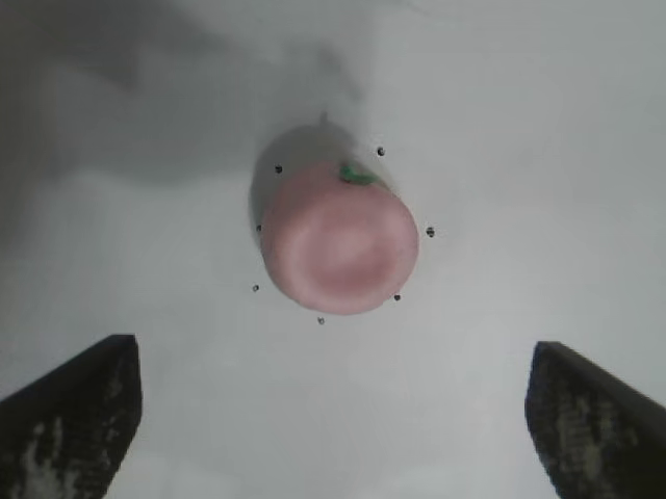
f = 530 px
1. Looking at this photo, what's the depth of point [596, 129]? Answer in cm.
Close to 21.9cm.
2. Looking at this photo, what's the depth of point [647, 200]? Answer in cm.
Close to 22.3cm.
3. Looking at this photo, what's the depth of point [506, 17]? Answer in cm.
Close to 21.3cm.
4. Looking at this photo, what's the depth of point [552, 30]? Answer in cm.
Close to 21.4cm.
